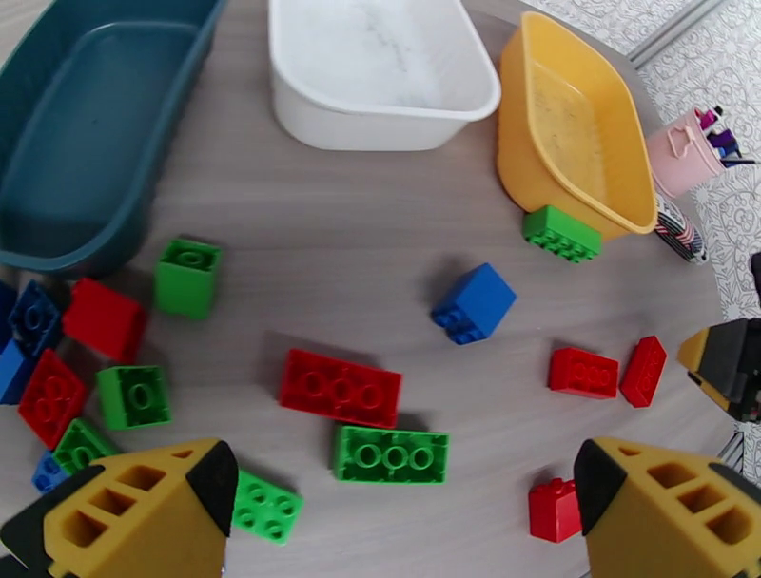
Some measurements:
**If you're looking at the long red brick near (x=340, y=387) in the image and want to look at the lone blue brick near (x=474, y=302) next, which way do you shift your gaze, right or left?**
right

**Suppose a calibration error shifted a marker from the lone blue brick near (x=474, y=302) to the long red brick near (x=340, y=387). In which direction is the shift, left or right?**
left

